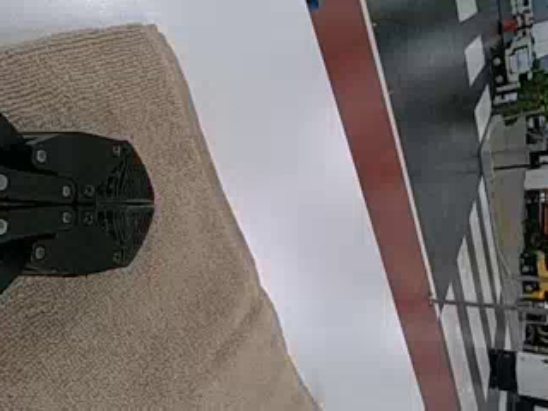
Query: Distance of the surface at [425, 377] from the lens?
1) 10.18 m 2) 6.84 m 3) 3.08 m 4) 4.59 m
Result: 3) 3.08 m
Query: Identify whichever of the surface at [464, 329] and the surface at [279, 36] lies farther from the camera.
1) the surface at [279, 36] 2) the surface at [464, 329]
Result: 2) the surface at [464, 329]
Query: Between the surface at [435, 103] and the surface at [464, 329], how far is it?
1) 20.61 m 2) 10.38 m 3) 5.23 m 4) 2.64 m
Result: 4) 2.64 m
Query: Can you see whether the surface at [399, 367] or the surface at [374, 60] is farther from the camera?
1) the surface at [399, 367] 2) the surface at [374, 60]
Result: 2) the surface at [374, 60]
